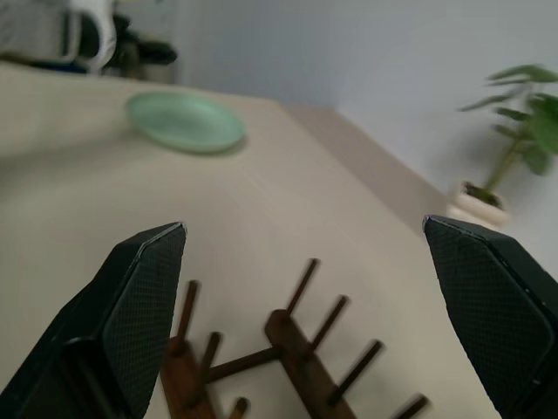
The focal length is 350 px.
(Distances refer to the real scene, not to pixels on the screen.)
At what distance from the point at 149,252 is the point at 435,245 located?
0.245 feet

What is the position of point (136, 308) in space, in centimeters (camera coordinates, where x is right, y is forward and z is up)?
(-2.7, 6.8, -2.0)

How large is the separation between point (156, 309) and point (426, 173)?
0.76 m

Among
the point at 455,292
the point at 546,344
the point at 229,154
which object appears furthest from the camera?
the point at 229,154

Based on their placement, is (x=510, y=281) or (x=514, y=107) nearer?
(x=510, y=281)

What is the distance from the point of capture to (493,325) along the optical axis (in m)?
0.07

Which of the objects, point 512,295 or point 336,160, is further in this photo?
point 336,160

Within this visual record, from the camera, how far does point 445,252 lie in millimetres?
91

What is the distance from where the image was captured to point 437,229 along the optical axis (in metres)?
0.10

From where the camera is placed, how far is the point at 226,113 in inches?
25.32

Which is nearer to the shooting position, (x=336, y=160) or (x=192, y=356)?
(x=192, y=356)

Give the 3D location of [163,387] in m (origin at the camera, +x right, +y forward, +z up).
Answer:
(-0.078, 0.239, -0.124)

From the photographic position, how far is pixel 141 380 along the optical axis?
2.73 inches

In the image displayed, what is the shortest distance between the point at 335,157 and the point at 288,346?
1.495ft

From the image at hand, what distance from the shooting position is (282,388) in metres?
0.27

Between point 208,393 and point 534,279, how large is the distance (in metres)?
0.24

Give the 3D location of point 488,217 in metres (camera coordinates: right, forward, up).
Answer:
(0.340, 0.544, -0.014)

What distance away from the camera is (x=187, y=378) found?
0.24m

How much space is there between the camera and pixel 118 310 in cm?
6.1

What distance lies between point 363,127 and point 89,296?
0.87 m

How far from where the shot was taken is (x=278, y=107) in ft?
2.58

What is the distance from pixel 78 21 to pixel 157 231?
300 mm

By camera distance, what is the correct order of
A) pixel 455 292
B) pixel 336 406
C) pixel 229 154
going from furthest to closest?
pixel 229 154 → pixel 336 406 → pixel 455 292
